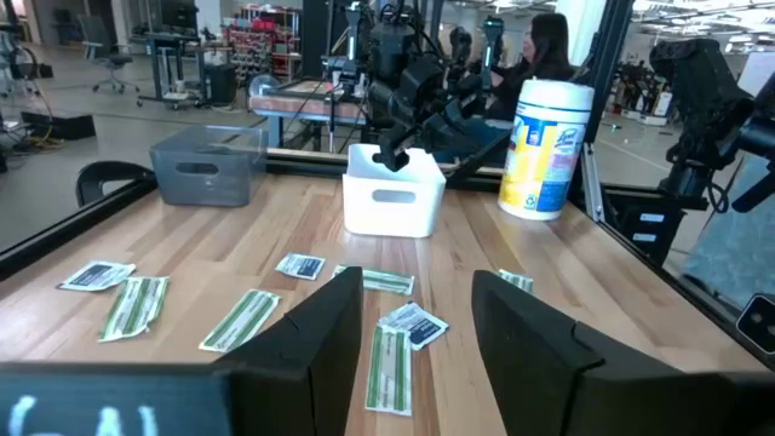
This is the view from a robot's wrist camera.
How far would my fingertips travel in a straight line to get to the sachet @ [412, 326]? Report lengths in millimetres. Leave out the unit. 272
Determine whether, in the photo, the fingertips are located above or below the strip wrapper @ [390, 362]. Above
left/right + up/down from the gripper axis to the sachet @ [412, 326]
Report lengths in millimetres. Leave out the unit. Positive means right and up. (10, -163)
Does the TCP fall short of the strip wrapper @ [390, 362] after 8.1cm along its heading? Yes
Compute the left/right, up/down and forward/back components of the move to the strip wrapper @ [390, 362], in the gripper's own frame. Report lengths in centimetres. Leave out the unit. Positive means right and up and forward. (-1.1, -16.5, 16.9)
